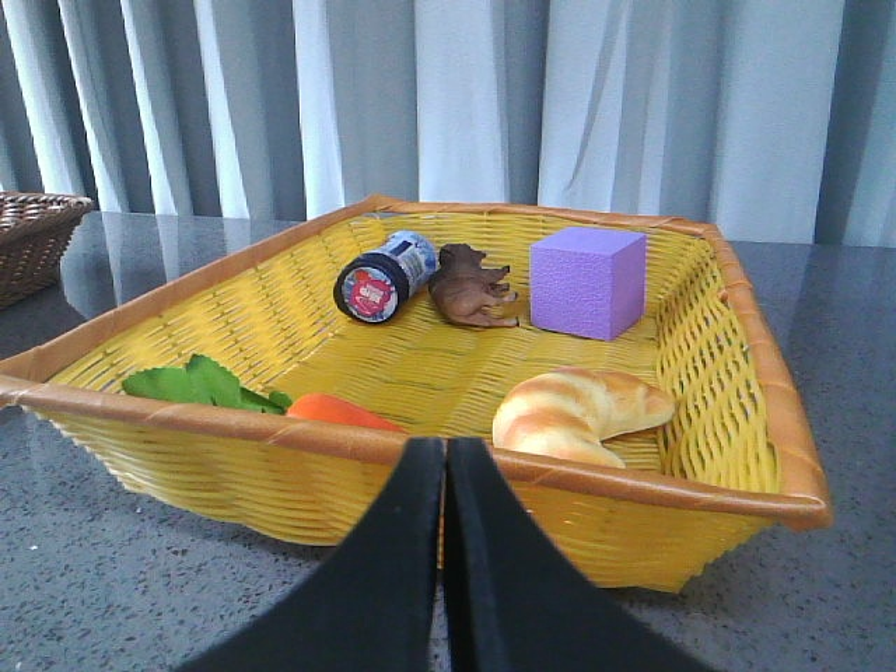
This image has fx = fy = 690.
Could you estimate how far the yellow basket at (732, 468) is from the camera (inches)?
9.6
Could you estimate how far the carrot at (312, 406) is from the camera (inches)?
10.9
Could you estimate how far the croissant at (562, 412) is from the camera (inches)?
11.7
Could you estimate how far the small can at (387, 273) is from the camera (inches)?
18.2
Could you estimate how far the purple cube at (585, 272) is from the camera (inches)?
17.7
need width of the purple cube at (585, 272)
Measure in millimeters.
80
